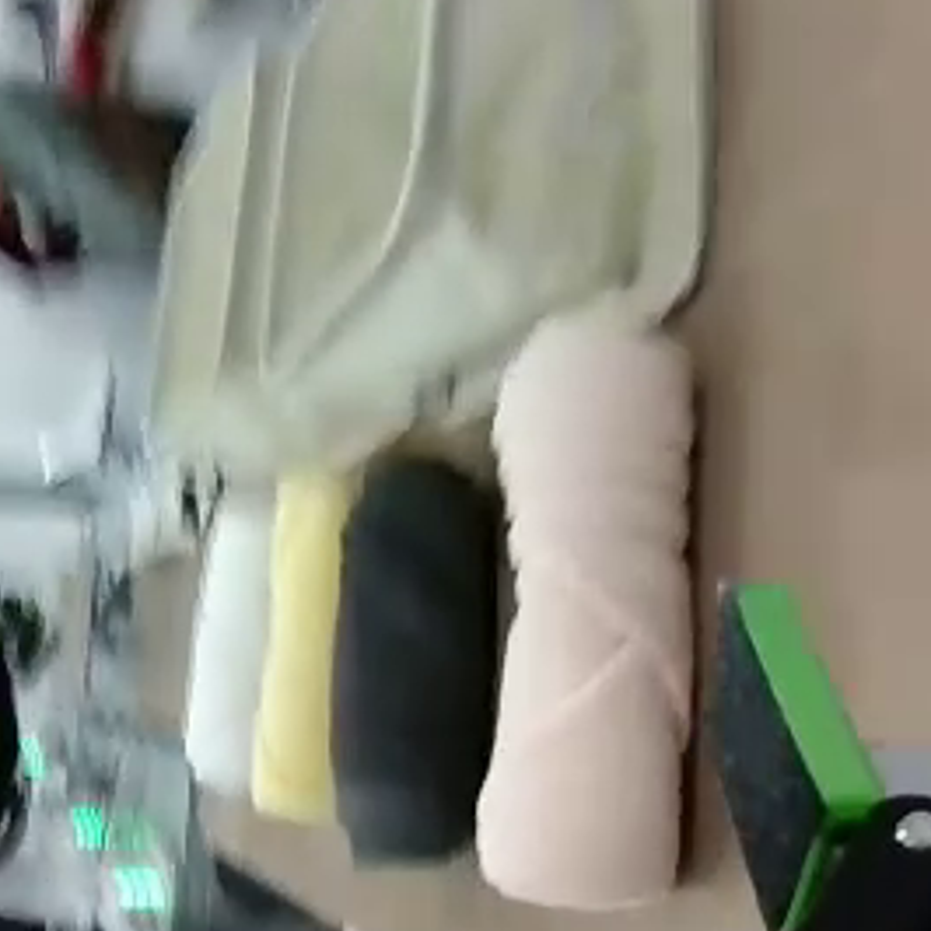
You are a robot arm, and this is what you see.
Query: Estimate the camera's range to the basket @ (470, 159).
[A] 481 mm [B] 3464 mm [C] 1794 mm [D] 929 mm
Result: A
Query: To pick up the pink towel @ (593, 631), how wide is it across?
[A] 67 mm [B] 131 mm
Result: A
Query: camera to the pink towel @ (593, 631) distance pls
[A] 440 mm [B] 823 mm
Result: A
